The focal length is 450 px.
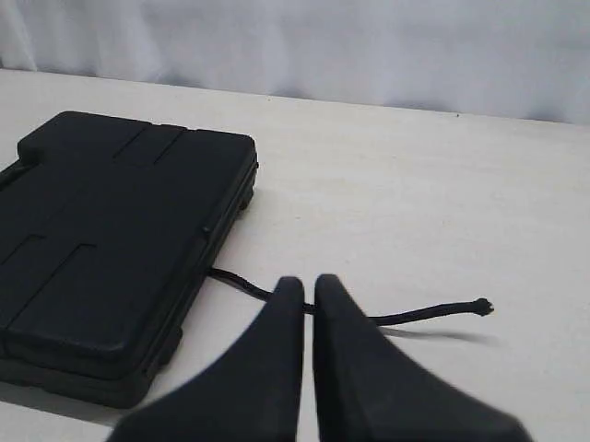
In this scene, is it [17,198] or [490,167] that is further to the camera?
[490,167]

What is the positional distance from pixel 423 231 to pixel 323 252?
0.352ft

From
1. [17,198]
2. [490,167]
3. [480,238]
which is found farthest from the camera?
[490,167]

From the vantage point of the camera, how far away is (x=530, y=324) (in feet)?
1.16

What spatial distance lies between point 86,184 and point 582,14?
60.7 centimetres

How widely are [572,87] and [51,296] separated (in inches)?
26.30

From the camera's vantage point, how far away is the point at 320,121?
637 mm

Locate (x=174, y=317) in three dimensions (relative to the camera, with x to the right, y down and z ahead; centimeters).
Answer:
(-7.9, 7.3, 30.4)

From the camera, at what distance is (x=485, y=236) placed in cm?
43.9

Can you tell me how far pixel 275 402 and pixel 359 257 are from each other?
1.156 feet

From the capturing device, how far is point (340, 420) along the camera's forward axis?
0.217ft

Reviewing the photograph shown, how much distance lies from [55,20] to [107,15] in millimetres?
86

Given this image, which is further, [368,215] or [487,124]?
[487,124]

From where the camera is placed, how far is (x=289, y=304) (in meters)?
0.10

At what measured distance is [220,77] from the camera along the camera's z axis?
27.74 inches

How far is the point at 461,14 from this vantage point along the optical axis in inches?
23.44

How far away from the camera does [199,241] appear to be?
1.083 ft

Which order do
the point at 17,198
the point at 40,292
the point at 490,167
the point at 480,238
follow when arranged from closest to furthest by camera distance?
1. the point at 40,292
2. the point at 17,198
3. the point at 480,238
4. the point at 490,167

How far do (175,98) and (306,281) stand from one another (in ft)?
1.39

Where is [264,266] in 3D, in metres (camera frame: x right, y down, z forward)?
(-0.026, 0.051, 0.392)

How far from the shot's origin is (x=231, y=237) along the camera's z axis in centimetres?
42.2

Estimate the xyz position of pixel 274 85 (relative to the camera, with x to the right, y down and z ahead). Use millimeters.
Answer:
(-30, -188, 696)
